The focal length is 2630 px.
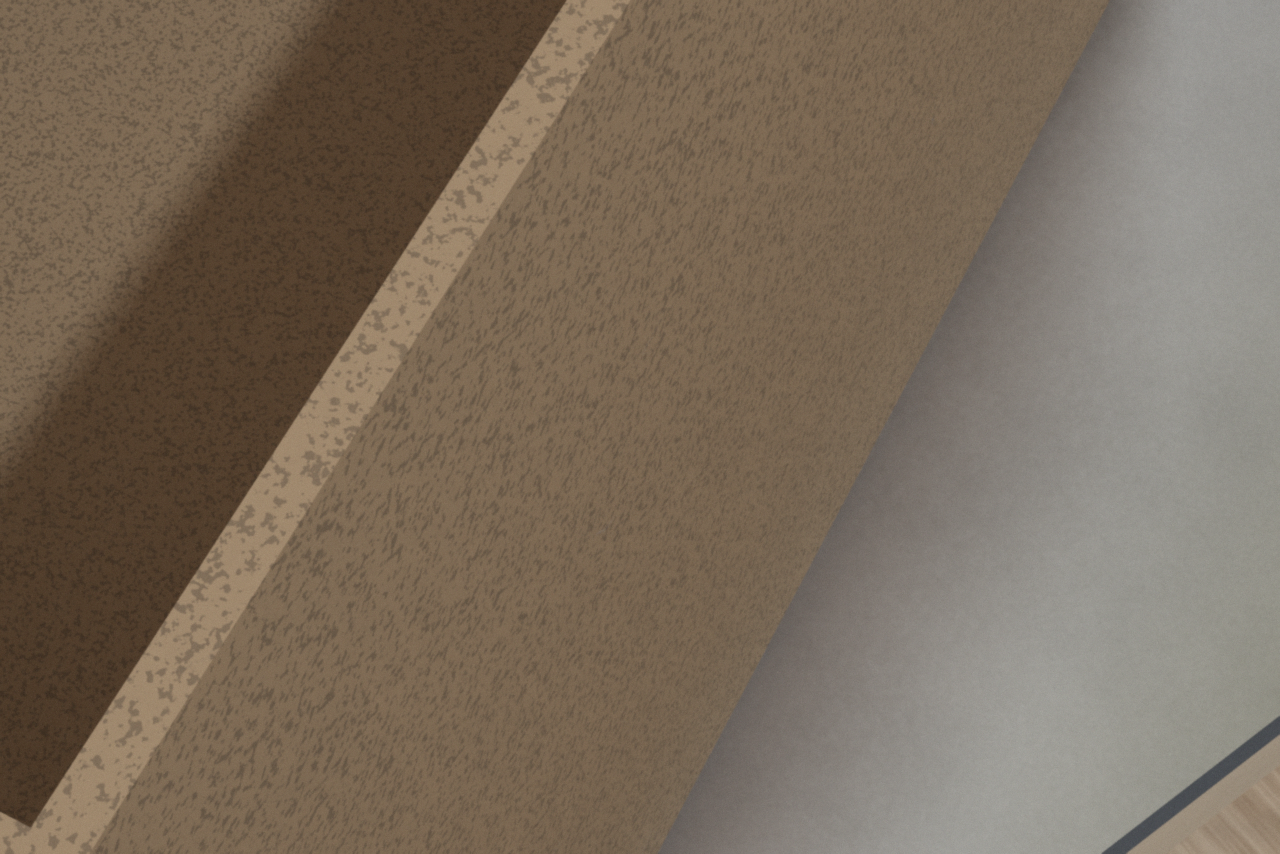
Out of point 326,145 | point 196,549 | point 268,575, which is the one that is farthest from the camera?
point 326,145

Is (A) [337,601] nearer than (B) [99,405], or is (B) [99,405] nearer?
(A) [337,601]

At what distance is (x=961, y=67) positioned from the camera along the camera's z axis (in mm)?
350

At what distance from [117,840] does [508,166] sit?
5.5 centimetres

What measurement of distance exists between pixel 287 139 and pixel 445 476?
0.256m

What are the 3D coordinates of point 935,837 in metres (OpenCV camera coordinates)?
(0.045, 0.062, 0.396)

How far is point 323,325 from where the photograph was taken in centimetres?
43.4

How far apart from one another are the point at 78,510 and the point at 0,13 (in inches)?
3.93

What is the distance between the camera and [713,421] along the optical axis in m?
0.295

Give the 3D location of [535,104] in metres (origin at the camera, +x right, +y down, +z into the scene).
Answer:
(-0.008, -0.024, 0.193)

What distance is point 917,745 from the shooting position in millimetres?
403

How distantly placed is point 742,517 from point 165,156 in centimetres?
15.6

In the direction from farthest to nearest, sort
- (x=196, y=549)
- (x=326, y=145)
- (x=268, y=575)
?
(x=326, y=145) → (x=196, y=549) → (x=268, y=575)

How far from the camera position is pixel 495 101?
455mm

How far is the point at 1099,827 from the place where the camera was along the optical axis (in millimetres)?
397

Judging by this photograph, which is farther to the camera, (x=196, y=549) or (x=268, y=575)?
(x=196, y=549)

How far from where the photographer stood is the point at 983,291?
0.440 m

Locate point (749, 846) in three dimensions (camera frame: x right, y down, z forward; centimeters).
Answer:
(1.6, 6.3, 39.6)

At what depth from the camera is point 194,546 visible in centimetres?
41.5

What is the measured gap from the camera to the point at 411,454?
194 millimetres

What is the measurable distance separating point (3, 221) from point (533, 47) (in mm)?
96

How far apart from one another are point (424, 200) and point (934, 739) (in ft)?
0.413
